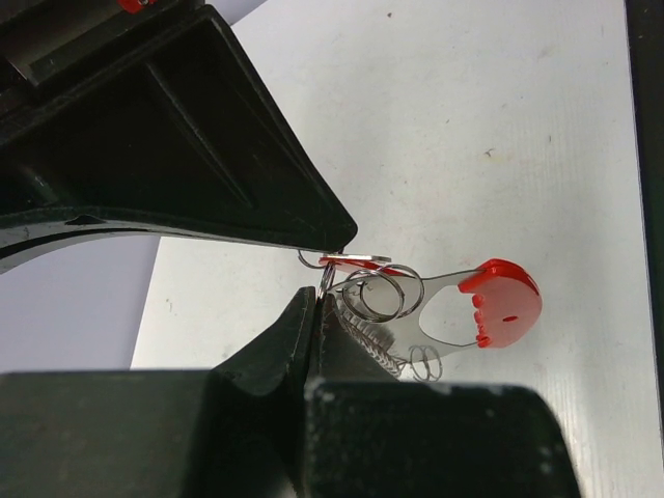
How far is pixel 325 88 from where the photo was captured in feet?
1.80

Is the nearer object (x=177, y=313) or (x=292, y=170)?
(x=292, y=170)

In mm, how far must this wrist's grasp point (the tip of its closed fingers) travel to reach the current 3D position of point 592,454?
232

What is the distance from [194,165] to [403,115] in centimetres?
36.8

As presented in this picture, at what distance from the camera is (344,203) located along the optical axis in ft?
1.52

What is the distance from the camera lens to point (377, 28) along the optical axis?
1.683ft

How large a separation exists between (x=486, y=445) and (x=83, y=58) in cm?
11.6

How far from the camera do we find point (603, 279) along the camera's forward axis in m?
0.28

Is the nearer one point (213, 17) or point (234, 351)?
point (213, 17)

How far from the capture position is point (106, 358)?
676mm

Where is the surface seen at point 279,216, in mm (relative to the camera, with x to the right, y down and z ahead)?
(-17, -12, 135)

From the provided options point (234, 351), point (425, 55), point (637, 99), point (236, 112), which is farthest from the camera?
point (234, 351)

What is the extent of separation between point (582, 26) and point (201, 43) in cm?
36.4

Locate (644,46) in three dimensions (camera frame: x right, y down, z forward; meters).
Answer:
(0.240, -0.158, 0.307)

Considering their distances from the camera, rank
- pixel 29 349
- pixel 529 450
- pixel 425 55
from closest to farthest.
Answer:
1. pixel 529 450
2. pixel 425 55
3. pixel 29 349

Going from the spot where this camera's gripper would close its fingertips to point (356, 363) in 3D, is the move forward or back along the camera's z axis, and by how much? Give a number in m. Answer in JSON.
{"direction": "back", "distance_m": 0.066}

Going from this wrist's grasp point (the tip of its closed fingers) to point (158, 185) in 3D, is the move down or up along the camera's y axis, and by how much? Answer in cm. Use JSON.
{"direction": "up", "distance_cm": 3.7}

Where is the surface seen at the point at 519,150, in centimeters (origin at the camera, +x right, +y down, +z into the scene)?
(16.2, -8.8, 34.7)

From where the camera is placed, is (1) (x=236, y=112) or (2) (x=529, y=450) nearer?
(2) (x=529, y=450)

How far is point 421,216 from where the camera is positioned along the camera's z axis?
15.45 inches

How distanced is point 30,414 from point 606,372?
31.7 centimetres

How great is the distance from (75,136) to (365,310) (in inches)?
4.23

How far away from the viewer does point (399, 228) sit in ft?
1.33

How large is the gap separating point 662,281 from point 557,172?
108mm

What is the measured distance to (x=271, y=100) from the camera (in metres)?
0.12

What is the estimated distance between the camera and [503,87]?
37.4cm

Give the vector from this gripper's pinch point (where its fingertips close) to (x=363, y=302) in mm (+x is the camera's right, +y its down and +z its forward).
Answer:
(18, 1, 3)
